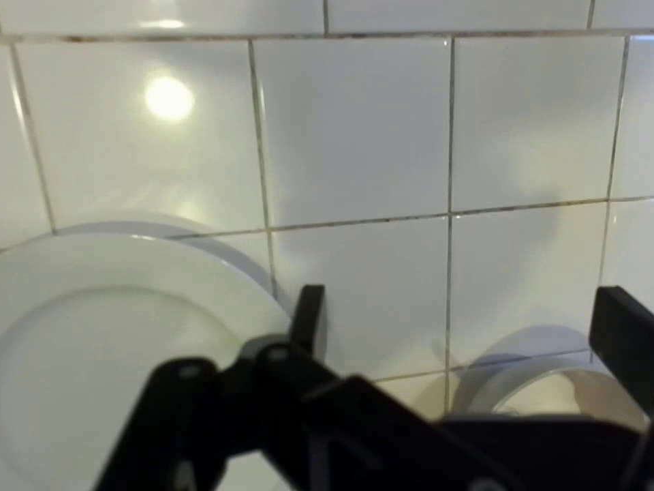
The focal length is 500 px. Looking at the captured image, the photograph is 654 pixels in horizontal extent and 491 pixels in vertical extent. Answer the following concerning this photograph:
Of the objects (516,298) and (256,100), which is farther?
(516,298)

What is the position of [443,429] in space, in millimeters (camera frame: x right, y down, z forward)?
(20, 32, 85)

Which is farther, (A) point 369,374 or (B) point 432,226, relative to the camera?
(A) point 369,374

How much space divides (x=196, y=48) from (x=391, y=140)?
11.4 centimetres

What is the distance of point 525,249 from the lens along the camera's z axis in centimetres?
32.2

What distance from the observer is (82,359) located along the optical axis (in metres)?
0.30

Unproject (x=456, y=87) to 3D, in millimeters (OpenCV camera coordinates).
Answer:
(75, -91, 284)

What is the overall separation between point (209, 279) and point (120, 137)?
8.7cm

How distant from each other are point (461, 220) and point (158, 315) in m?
0.19

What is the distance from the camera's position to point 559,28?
0.28 metres

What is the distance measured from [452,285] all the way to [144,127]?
204mm

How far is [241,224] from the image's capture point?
0.29 meters

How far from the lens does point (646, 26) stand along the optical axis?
287 mm

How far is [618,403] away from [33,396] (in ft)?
1.25

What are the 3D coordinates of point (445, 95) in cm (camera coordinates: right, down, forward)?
(6.8, -8.7, 28.5)

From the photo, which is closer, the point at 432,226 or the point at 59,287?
the point at 59,287

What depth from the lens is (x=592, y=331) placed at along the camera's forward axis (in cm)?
15.5

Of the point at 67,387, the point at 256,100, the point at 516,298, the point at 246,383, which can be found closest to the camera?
the point at 246,383

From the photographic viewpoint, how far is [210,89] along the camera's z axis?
268 millimetres

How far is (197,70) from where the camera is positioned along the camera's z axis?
0.869 ft

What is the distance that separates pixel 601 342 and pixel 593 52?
215 millimetres

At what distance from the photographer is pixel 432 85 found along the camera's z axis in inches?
11.10

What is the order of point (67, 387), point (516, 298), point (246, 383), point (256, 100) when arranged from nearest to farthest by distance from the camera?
point (246, 383) < point (256, 100) < point (67, 387) < point (516, 298)
